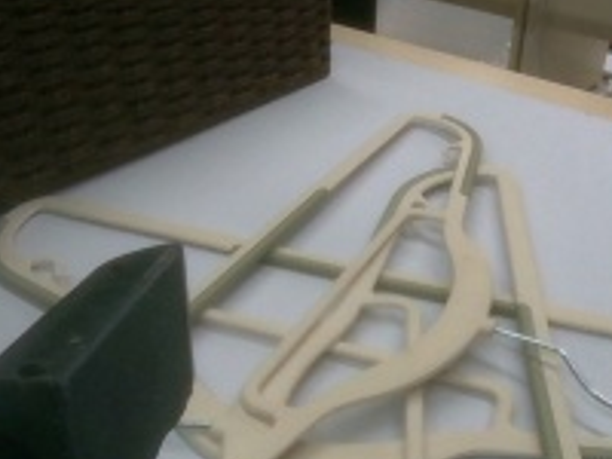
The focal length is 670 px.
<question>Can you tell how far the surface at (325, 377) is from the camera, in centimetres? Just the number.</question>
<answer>27.3</answer>
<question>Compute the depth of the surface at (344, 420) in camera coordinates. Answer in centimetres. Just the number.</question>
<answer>25.3</answer>
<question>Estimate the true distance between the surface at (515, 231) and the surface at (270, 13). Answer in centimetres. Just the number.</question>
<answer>24.9</answer>
